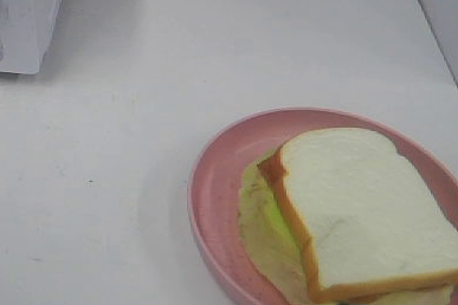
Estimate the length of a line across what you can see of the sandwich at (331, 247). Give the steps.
Physical span ≈ 13.1 cm
Opposite edges: (274, 287), (425, 184)
Span in pixels = √((425 − 274)² + (287 − 184)²) = 183 px
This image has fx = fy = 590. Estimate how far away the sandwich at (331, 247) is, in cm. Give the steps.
Depth = focal length × physical span / span in pixels = 590 × 13.1 / 183 = 42.2 cm
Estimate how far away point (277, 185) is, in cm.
41.5
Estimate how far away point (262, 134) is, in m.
0.480
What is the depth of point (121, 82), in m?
0.540
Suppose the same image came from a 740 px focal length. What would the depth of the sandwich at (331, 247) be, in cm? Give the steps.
Depth = focal length × physical span / span in pixels = 740 × 13.1 / 183 = 53.0 cm
